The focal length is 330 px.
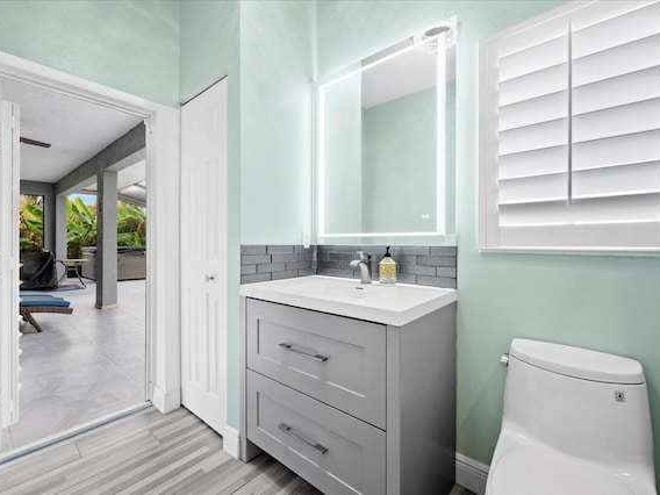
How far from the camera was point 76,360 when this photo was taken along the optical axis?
2.95 meters

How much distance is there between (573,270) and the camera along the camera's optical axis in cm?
118

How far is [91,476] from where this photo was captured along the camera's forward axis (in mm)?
1546

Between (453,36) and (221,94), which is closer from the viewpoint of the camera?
(453,36)

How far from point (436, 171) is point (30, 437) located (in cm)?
257

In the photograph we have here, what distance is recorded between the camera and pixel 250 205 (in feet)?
5.63

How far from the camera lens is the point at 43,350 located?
3.19 metres

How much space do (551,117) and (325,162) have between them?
1202 mm

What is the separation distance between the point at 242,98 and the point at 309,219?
78 centimetres

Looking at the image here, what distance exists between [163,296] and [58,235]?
5.57 metres

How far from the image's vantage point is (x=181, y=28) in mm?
2155

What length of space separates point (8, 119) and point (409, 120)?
2027 mm

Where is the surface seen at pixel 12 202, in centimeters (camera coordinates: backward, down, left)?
(-174, -23, 165)

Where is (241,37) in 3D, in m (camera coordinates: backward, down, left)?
(-1.68, -1.07, 0.45)

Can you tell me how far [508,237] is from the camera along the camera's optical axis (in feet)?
4.30

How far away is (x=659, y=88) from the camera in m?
1.01

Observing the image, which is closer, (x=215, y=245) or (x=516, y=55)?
(x=516, y=55)

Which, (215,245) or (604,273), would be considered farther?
(215,245)

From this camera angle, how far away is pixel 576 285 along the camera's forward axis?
1.18m

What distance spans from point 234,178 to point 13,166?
3.75ft

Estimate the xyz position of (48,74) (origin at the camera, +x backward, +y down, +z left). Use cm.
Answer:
(-166, -86, 140)

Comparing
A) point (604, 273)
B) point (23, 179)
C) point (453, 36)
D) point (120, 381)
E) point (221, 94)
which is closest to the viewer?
point (604, 273)

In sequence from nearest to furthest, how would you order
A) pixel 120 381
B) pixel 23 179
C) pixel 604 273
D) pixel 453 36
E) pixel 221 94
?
pixel 604 273 < pixel 453 36 < pixel 221 94 < pixel 120 381 < pixel 23 179
